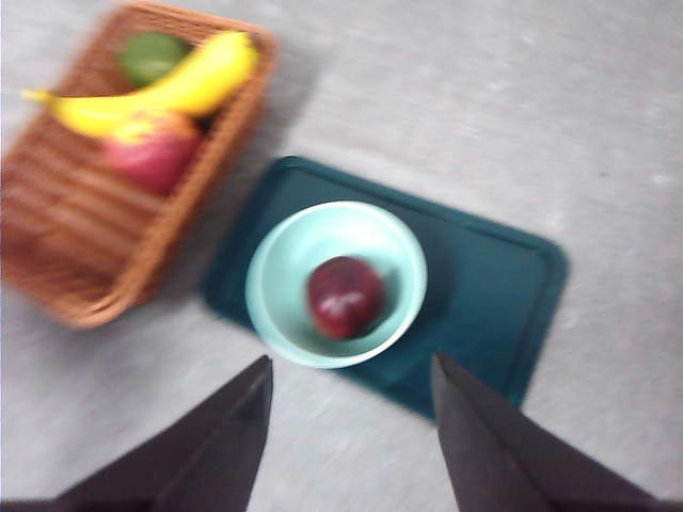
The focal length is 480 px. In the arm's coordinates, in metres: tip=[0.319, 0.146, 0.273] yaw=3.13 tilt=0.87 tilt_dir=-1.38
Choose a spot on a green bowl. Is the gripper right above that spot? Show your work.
Green bowl: pixel (345, 228)
Where the gripper would land: (430, 455)
Offset right in the picture ≈ -0.051 m
Offset up in the picture ≈ 0.160 m
Picture right, in the arm's axes = (cos(yaw), sin(yaw)) = (cos(3.13), sin(3.13)) = (-1.000, 0.012)
Picture up, in the arm's axes = (-sin(yaw), cos(yaw)) = (-0.012, -1.000)
Move = offset right · picture right + offset up · picture up = -0.051 · (-1.000, 0.012) + 0.160 · (-0.012, -1.000) = (0.049, -0.161) m
Target = tip + move = (0.319, 0.146) + (0.049, -0.161) = (0.368, -0.015) m
Length of the move = √(0.049² + (-0.161)²) = 0.168 m
Lined up (within 0.02 m)? 0.168 ≥ 0.02, so no
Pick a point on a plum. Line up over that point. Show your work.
Plum: pixel (345, 287)
Where the gripper would land: (430, 455)
Offset right in the picture ≈ -0.044 m
Offset up in the picture ≈ 0.100 m
Picture right, in the arm's axes = (cos(yaw), sin(yaw)) = (cos(3.13), sin(3.13)) = (-1.000, 0.012)
Picture up, in the arm's axes = (-sin(yaw), cos(yaw)) = (-0.012, -1.000)
Move = offset right · picture right + offset up · picture up = -0.044 · (-1.000, 0.012) + 0.100 · (-0.012, -1.000) = (0.043, -0.101) m
Target = tip + move = (0.319, 0.146) + (0.043, -0.101) = (0.362, 0.045) m
Length of the move = √(0.043² + (-0.101)²) = 0.110 m
Lined up already (within 0.02 m)? 0.110 ≥ 0.02, so no
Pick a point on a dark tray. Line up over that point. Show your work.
Dark tray: pixel (496, 276)
Where the gripper would land: (430, 455)
Offset right in the picture ≈ 0.061 m
Offset up in the picture ≈ 0.125 m
Picture right, in the arm's axes = (cos(yaw), sin(yaw)) = (cos(3.13), sin(3.13)) = (-1.000, 0.012)
Picture up, in the arm's axes = (-sin(yaw), cos(yaw)) = (-0.012, -1.000)
Move = offset right · picture right + offset up · picture up = 0.061 · (-1.000, 0.012) + 0.125 · (-0.012, -1.000) = (-0.062, -0.124) m
Target = tip + move = (0.319, 0.146) + (-0.062, -0.124) = (0.257, 0.022) m
Length of the move = √((-0.062)² + (-0.124)²) = 0.139 m
Lined up already (within 0.02 m)? 0.139 ≥ 0.02, so no
